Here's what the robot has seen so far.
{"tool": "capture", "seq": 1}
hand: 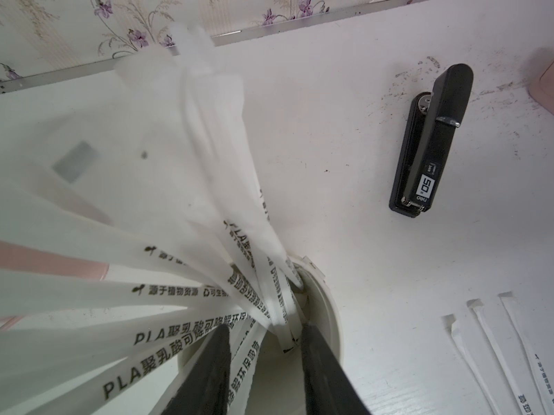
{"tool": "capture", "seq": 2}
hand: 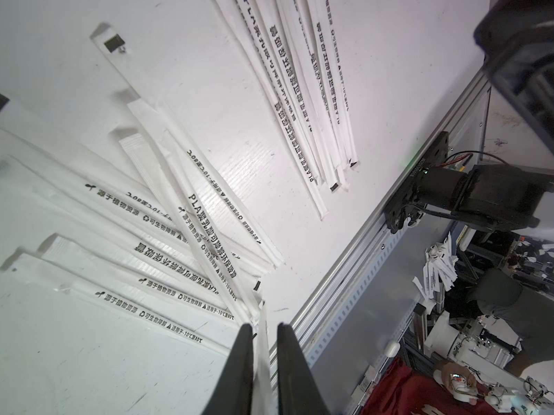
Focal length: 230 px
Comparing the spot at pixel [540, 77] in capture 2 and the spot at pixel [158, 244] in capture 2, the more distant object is the spot at pixel [158, 244] in capture 2.
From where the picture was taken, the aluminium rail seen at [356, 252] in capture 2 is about 38.5 centimetres away.
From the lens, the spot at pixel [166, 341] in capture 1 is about 10.4 centimetres away.
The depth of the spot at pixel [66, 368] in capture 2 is 16.5 centimetres.
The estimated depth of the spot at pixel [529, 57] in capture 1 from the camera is 32.3 centimetres.
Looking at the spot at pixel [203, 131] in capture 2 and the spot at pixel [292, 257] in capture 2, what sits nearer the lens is the spot at pixel [203, 131] in capture 2.
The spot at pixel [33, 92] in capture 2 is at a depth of 11.4 centimetres.
